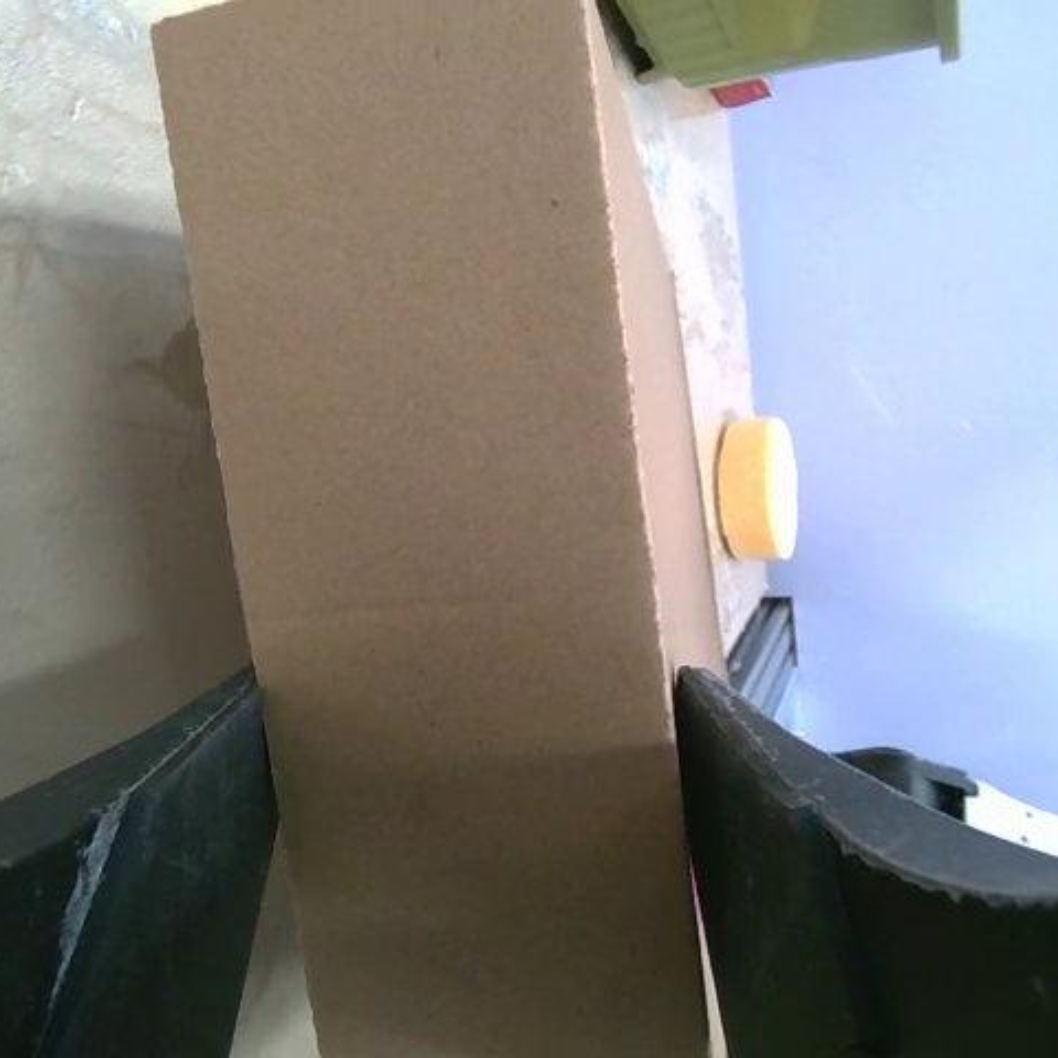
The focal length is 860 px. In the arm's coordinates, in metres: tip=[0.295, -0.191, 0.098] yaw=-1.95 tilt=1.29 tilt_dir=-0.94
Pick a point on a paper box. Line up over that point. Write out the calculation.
Paper box: pixel (428, 441)
Going straight down, the gripper lands at: (134, 665)
Gap right in the picture ≈ -0.032 m (as if seen from straight overhead; perspective puts the point's pixel right of the landing spot)
Gap up in the picture ≈ 0.035 m
Picture right, in the arm's axes = (cos(yaw), sin(yaw)) = (cos(-1.95), sin(-1.95)) = (-0.370, -0.929)
Picture up, in the arm's axes = (-sin(yaw), cos(yaw)) = (0.929, -0.370)
Move = gap right * picture right + gap up * picture up = -0.032 * (-0.370, -0.929) + 0.035 * (0.929, -0.370) = (0.044, 0.017) m
New position = tip + move = (0.295, -0.191) + (0.044, 0.017) = (0.339, -0.174) m
Distance to move = sqrt(0.044^2 + 0.017^2) = 0.047 m
Lined up before moving (within 0.02 m)? 0.047 >= 0.02, so no
